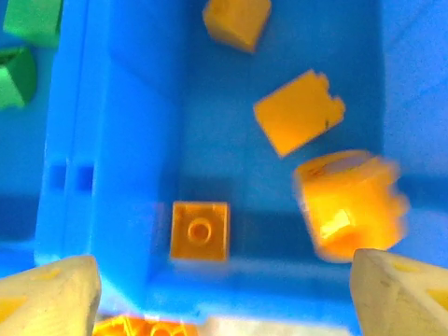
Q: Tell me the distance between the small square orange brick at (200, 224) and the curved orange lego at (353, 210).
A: 8.8 cm
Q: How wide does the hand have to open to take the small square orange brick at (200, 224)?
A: 3.3 cm
